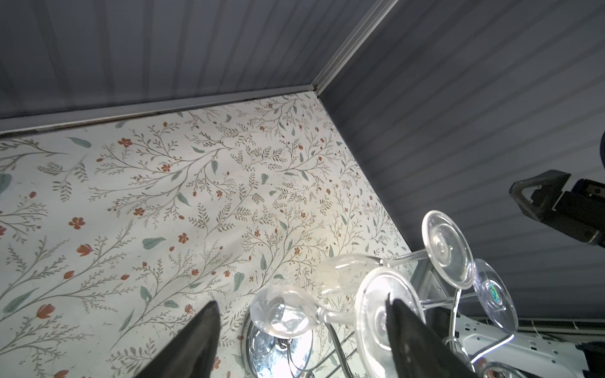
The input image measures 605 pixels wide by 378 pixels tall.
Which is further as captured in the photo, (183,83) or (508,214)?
(508,214)

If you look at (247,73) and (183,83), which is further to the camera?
(247,73)

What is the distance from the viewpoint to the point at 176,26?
0.361m

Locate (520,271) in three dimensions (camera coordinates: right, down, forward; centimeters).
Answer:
(66.1, 23.3, 64.7)

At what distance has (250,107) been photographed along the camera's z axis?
59.4 centimetres

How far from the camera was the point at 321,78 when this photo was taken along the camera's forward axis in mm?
828

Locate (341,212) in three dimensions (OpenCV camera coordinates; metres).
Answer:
(0.118, 0.066, 0.649)

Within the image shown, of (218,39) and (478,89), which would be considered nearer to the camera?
(218,39)

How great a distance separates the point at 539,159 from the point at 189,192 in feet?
2.728

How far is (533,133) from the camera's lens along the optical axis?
0.528 m

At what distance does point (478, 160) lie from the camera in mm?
617

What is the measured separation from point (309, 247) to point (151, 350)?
0.337 m

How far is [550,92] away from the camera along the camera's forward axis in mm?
488

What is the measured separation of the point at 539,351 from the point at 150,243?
2.427 feet

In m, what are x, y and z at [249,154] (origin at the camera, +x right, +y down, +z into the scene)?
(-0.132, -0.079, 0.537)

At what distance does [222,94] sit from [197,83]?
0.298 feet

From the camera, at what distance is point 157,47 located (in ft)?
1.230

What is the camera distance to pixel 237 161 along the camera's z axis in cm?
51.2

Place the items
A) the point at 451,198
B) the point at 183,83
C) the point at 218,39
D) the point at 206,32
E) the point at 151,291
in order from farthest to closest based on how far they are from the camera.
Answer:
the point at 451,198, the point at 183,83, the point at 218,39, the point at 206,32, the point at 151,291

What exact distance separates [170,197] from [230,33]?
12.79 inches

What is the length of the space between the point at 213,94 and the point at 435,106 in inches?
24.99

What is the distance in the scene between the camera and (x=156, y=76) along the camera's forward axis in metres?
0.423

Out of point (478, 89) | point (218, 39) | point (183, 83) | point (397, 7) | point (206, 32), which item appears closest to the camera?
point (206, 32)
